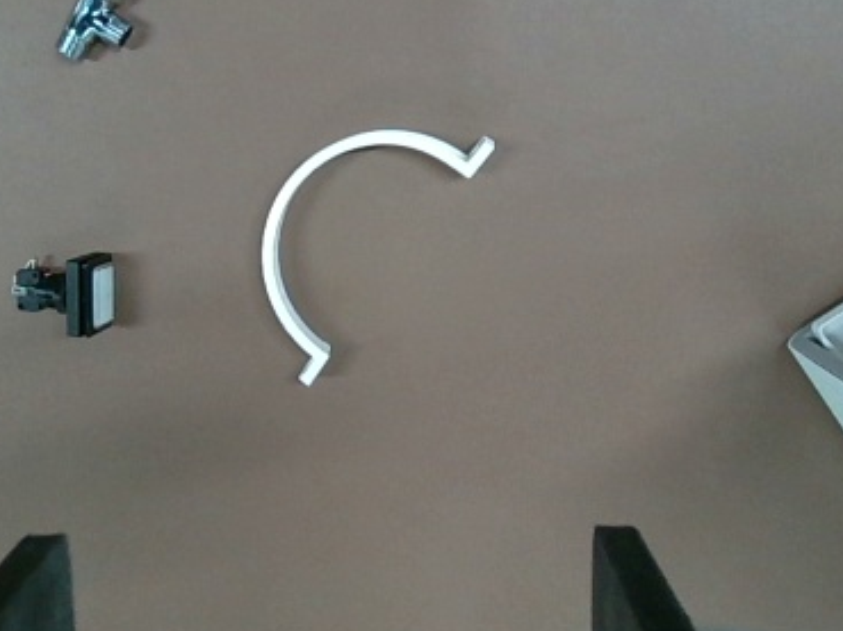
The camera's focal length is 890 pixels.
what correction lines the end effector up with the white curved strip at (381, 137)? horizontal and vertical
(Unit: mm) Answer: Needs 3 mm to the right and 76 mm up to point at the white curved strip at (381, 137).
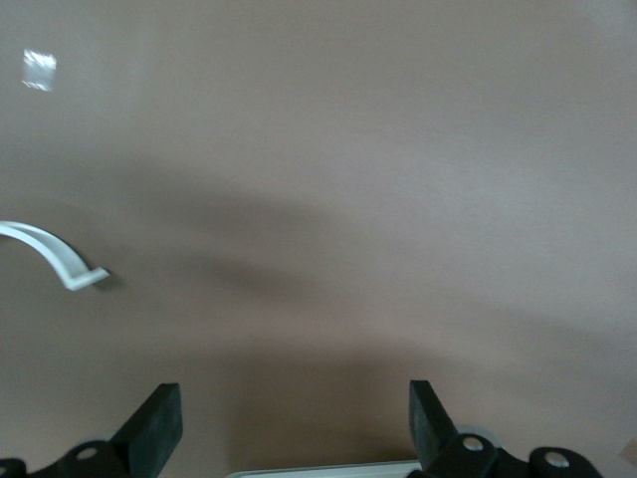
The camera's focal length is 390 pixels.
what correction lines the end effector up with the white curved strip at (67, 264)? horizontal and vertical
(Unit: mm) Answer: Needs 227 mm to the left and 26 mm up to point at the white curved strip at (67, 264).
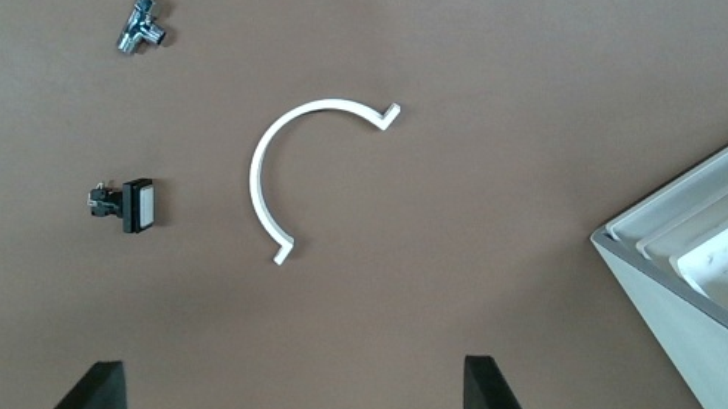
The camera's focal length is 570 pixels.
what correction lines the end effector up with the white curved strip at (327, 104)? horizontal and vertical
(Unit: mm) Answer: Needs 3 mm to the right and 76 mm up to point at the white curved strip at (327, 104).
